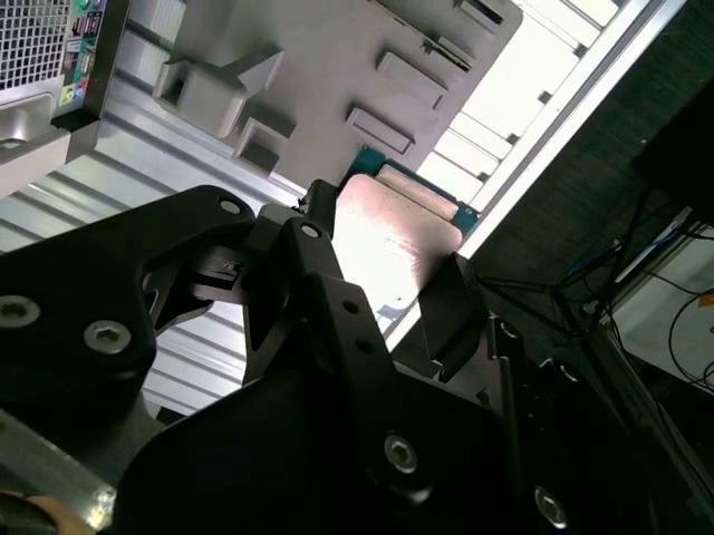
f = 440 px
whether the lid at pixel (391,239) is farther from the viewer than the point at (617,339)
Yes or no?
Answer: No
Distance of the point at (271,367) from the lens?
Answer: Around 0.094 m
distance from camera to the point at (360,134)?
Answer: Around 0.358 m
